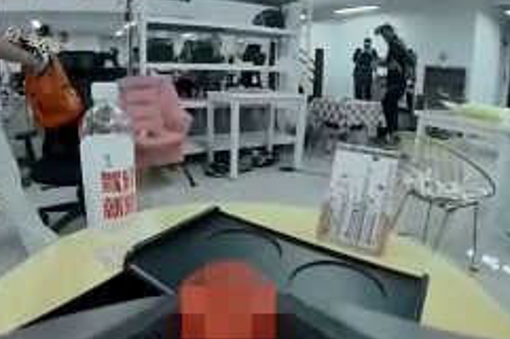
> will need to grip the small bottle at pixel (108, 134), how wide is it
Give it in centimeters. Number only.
6.2
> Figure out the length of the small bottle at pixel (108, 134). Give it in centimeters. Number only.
17.5
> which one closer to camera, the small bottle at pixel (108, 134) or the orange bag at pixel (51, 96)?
small bottle
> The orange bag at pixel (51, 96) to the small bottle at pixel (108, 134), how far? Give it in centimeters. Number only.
153.4
